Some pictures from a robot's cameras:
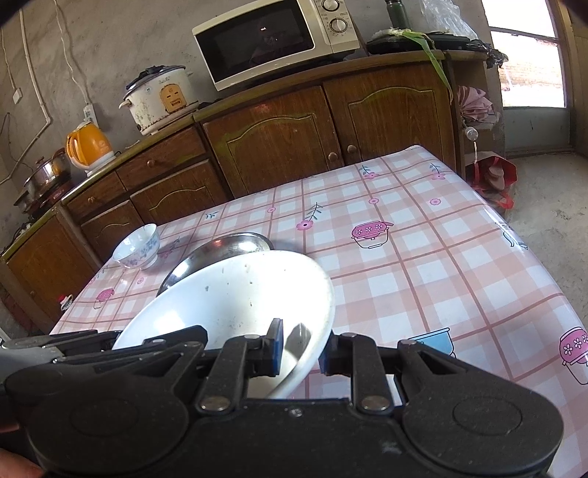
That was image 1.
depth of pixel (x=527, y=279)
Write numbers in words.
Twenty-four centimetres.

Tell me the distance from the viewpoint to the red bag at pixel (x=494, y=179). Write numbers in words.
Eighty-eight centimetres.

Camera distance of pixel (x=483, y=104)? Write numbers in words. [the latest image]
Seventy centimetres.

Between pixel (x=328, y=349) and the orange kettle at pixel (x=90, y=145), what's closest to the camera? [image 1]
Pixel (x=328, y=349).

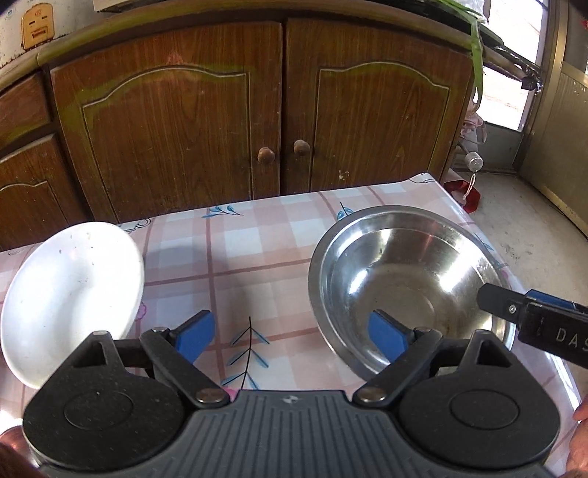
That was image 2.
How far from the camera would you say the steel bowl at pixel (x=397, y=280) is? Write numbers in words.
Twenty-three centimetres.

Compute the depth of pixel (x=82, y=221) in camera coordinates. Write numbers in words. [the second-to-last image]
Ninety-four centimetres.

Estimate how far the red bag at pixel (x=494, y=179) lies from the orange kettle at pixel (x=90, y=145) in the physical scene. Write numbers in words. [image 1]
One hundred seventy-one centimetres.

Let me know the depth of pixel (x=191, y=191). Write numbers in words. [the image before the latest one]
Eighty-seven centimetres.

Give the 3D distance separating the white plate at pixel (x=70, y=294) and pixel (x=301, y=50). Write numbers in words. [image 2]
Forty-two centimetres.

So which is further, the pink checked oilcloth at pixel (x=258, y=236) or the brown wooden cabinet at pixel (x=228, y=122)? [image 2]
The brown wooden cabinet.

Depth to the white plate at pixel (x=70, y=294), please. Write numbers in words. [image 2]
Nineteen centimetres.

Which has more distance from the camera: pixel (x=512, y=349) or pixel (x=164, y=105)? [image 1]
Pixel (x=164, y=105).

